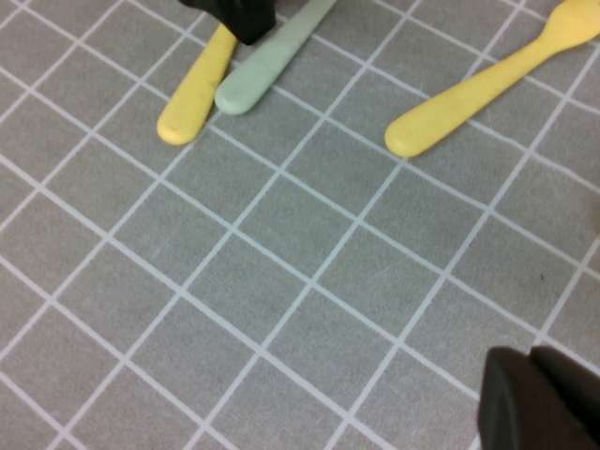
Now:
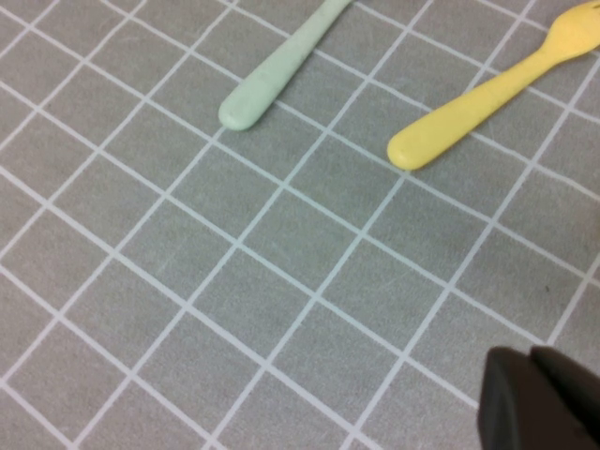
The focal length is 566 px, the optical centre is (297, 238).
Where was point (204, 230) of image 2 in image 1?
[199, 215]
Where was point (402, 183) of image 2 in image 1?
[399, 170]
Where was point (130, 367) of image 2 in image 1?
[123, 352]
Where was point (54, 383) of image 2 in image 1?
[46, 367]
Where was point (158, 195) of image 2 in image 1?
[153, 179]
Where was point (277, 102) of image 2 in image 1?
[275, 87]
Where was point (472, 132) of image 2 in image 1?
[469, 120]
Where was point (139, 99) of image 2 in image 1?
[134, 82]
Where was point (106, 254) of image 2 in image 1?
[99, 238]
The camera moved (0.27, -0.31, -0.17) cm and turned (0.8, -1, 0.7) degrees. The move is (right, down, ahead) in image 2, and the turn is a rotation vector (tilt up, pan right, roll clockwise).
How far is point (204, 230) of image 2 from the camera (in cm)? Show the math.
Same point in image 1: (199, 215)
Lens distortion: small
Without the rotation = (199, 215) rotated by (-0.8, 1, -0.7) degrees = (209, 224)
Parallax in y = 224 - 230 = -6 px, too small to triangulate
Estimated depth: about 27.9 cm
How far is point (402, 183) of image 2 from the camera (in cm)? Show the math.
Same point in image 1: (399, 170)
Lens distortion: small
Without the rotation = (399, 170) rotated by (-0.8, 1, -0.7) degrees = (408, 176)
Parallax in y = 176 - 183 = -7 px, too small to triangulate
Estimated depth: about 27.9 cm
